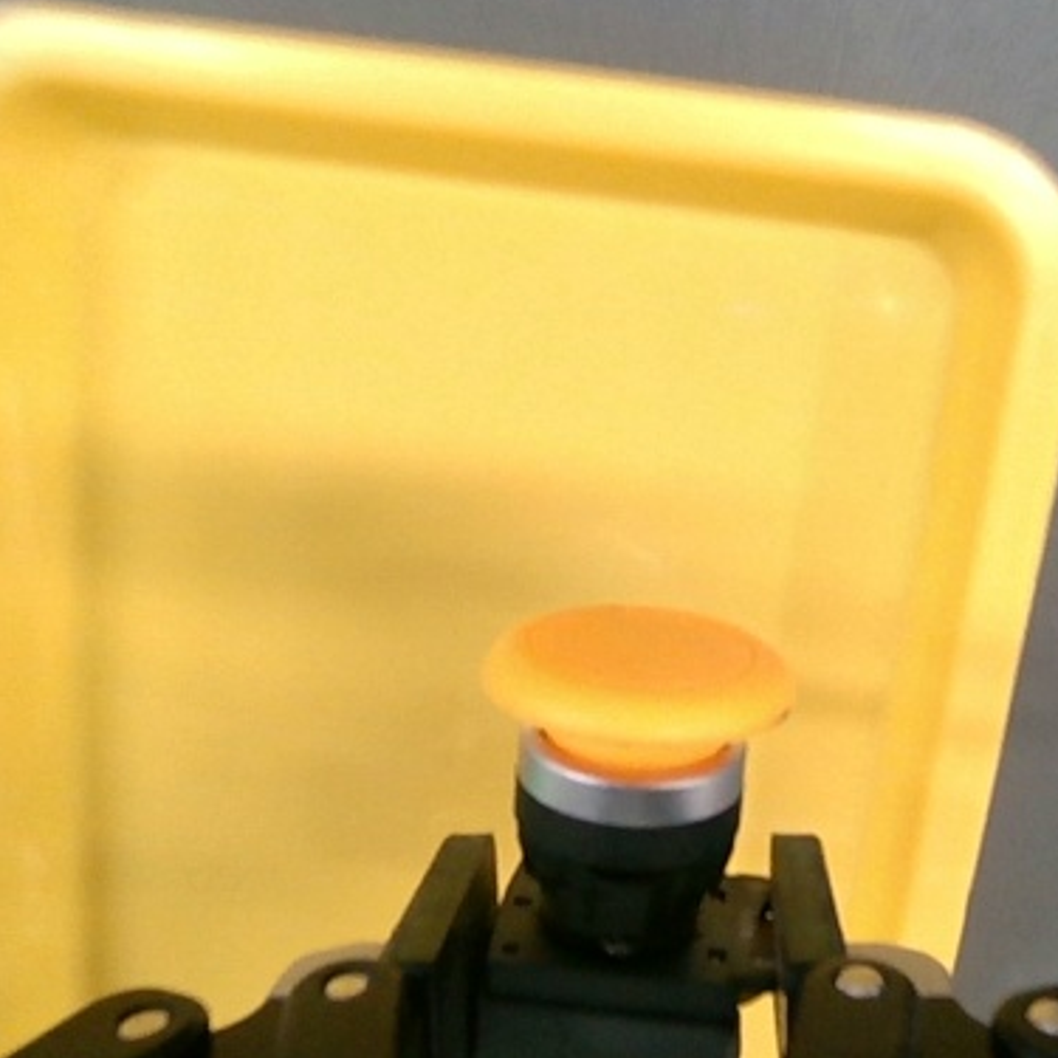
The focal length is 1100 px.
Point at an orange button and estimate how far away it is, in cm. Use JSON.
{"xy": [630, 689], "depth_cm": 12.5}
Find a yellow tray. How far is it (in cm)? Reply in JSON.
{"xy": [196, 410], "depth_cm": 27.8}
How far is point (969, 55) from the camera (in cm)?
25.0
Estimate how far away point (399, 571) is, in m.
0.285
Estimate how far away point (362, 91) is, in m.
0.235
